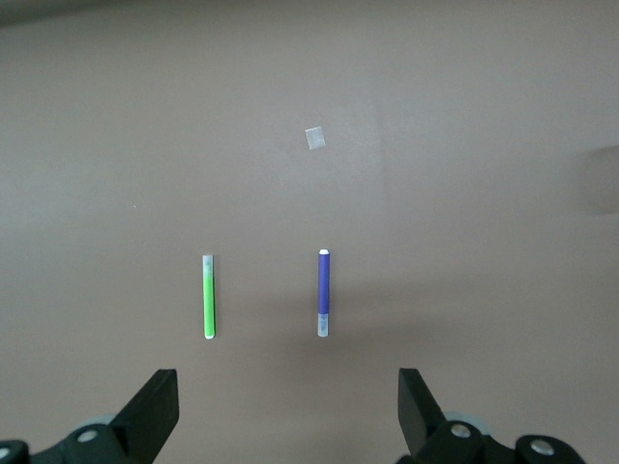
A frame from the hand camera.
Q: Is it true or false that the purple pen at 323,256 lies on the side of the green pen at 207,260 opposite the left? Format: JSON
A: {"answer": "true"}
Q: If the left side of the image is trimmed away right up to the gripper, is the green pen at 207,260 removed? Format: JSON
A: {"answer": "yes"}
